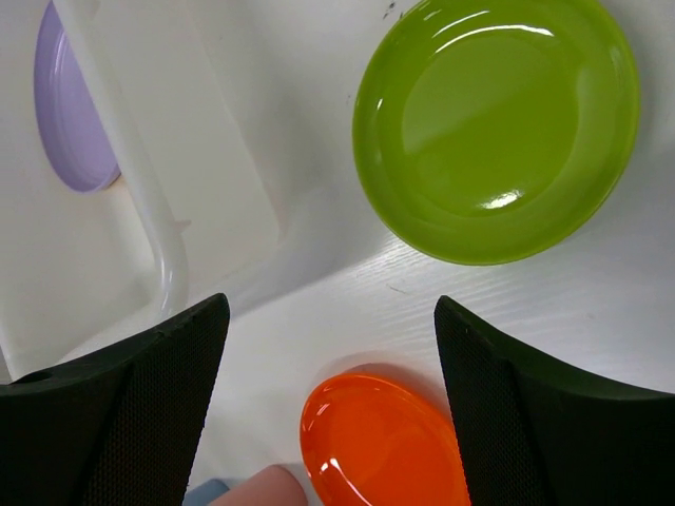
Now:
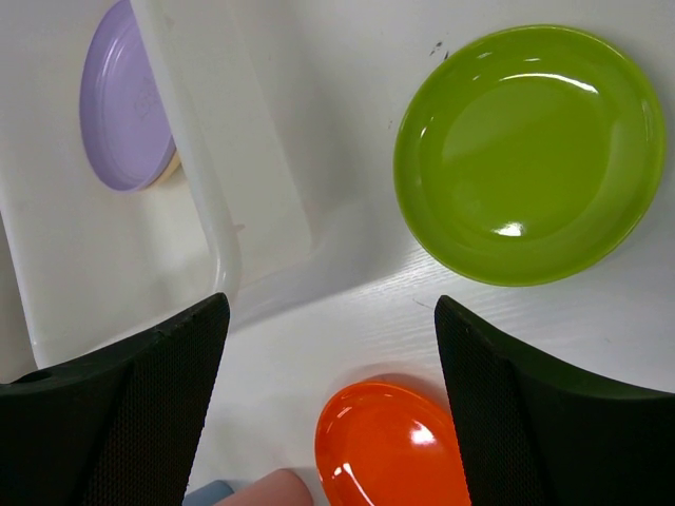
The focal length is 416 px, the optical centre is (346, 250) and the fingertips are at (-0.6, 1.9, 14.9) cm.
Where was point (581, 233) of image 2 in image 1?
[555, 202]
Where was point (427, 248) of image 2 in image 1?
[395, 231]
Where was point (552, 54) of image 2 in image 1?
[500, 3]
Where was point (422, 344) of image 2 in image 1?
[400, 331]
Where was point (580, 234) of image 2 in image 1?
[553, 203]
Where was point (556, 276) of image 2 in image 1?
[531, 251]
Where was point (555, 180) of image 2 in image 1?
[523, 145]
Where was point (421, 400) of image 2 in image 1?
[404, 391]
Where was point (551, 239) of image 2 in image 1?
[523, 211]
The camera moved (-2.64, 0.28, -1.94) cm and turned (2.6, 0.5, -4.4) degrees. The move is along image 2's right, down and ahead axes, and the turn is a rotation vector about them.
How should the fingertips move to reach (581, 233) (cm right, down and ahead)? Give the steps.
Match in image 1: (555, 202)
Lens distortion: small
Corrected for the turn = (555, 202) rotated by (-2.6, -0.5, 4.4) degrees = (552, 237)
Shift in x = 552 - 581 = -29 px
Pixels from centre = 552 - 346 = 206 px
Depth = (focal length * move right - pixels from centre * move ahead) / shift = (416 * (-2.64) - 206 * (-1.94)) / (-29) = (-1098.24 - (-399.64)) / (-29) = -698.6 / (-29) = 24.1 cm
Right of the camera ≈ 13.8 cm
Down from the camera ≈ -1.0 cm
Offset = (right, down, depth) - fingertips = (13.8, -1.0, 24.1) - (-0.6, 1.9, 14.9) = (14.4, -2.9, 9.2) cm
Between the fingers? no
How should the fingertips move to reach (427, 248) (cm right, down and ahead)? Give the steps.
Match in image 1: (395, 231)
Lens distortion: small
Corrected for the turn = (395, 231) rotated by (-2.6, -0.5, 4.4) degrees = (392, 254)
Shift in x = 392 - 427 = -35 px
Pixels from centre = 392 - 346 = 46 px
Depth = (focal length * move right - pixels from centre * move ahead) / shift = (416 * (-2.64) - 46 * (-1.94)) / (-35) = (-1098.24 - (-89.24)) / (-35) = -1009 / (-35) = 28.8 cm
Right of the camera = (x - centre x) * depth / focal length = (427 - 346) * 28.8 / 416 = 5.6 cm
Down from the camera = (y - centre y) * depth / focal length = (248 - 250) * 28.8 / 416 = -0.1 cm
Offset = (right, down, depth) - fingertips = (5.6, -0.1, 28.8) - (-0.6, 1.9, 14.9) = (6.2, -2.0, 13.9) cm
Between the fingers? no
